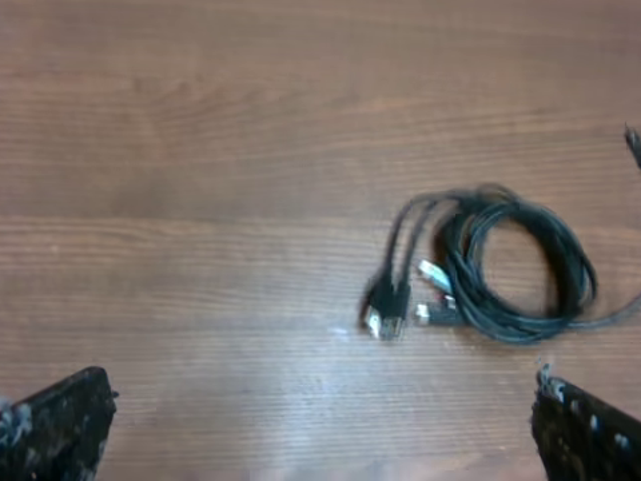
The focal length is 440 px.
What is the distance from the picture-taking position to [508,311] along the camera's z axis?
0.30 m

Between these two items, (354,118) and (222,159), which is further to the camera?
(354,118)

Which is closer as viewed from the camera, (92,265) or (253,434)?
(253,434)

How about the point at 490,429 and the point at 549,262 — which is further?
the point at 549,262

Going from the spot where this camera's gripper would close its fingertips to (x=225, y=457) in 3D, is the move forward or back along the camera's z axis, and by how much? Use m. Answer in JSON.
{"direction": "forward", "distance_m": 0.158}

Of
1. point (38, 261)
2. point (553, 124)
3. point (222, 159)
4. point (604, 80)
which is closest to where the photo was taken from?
point (38, 261)

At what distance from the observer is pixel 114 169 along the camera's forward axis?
31.5 centimetres

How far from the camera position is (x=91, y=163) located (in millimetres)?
314

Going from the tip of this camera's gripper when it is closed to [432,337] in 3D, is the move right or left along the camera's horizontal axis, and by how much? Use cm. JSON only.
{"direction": "right", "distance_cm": 7.6}

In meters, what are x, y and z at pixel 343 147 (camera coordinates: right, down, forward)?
(0.019, -0.075, 0.349)

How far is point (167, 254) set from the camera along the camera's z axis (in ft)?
0.97

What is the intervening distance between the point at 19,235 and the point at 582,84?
0.50 meters

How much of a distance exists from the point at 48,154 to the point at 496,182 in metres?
0.34

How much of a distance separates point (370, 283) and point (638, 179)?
0.27m

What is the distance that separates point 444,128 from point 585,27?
0.23 m

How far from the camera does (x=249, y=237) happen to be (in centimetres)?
30.8

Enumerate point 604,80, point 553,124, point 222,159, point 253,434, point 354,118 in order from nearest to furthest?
point 253,434, point 222,159, point 354,118, point 553,124, point 604,80

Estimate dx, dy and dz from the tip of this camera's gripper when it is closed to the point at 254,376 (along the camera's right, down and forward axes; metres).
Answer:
(-0.042, 0.051, 0.178)

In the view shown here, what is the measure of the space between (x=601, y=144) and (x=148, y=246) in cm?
39.6

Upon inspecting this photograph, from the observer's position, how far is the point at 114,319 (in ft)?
0.90

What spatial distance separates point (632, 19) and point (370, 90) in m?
0.34

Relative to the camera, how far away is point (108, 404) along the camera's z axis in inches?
3.73

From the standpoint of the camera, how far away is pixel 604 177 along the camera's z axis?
14.77 inches

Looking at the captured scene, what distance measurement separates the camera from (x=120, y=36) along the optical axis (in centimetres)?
36.3

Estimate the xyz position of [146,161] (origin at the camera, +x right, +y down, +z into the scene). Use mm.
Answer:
(-128, -58, 321)

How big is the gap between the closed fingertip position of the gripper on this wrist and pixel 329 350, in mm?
194

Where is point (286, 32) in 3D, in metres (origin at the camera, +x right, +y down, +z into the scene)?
(-0.031, -0.187, 0.390)
